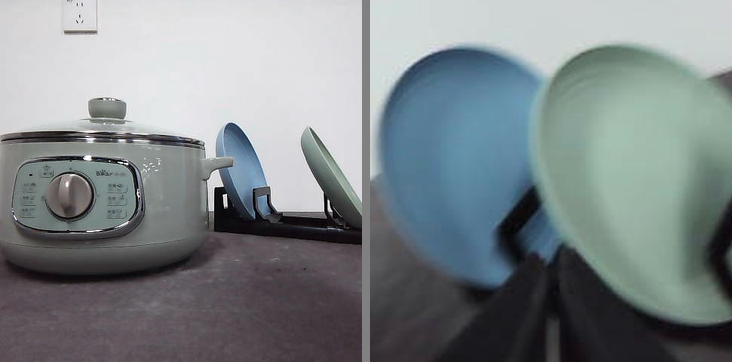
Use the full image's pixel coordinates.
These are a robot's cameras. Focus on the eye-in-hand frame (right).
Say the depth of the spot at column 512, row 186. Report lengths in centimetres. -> 57.4 centimetres
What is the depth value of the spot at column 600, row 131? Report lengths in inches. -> 19.0 inches
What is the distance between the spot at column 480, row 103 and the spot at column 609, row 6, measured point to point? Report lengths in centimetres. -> 23.4 centimetres
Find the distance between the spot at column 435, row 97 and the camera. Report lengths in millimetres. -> 549 millimetres
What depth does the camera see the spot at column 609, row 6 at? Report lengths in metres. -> 0.731 metres
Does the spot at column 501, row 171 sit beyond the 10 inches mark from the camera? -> Yep
